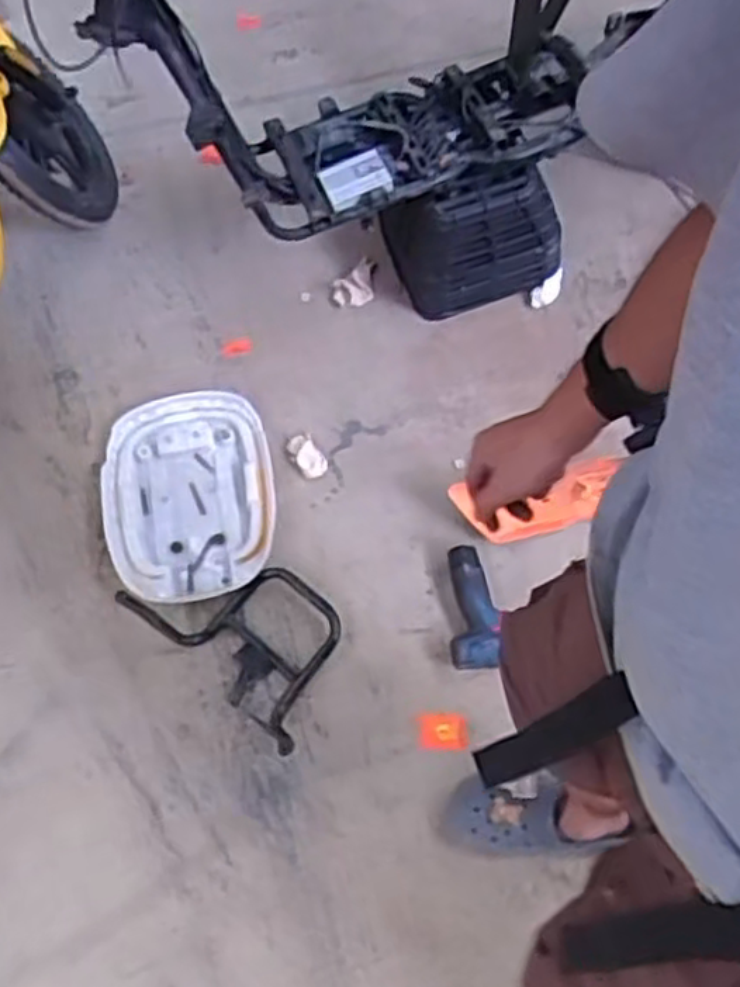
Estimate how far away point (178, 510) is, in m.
1.523
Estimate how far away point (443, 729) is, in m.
1.383
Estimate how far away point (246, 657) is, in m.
1.324
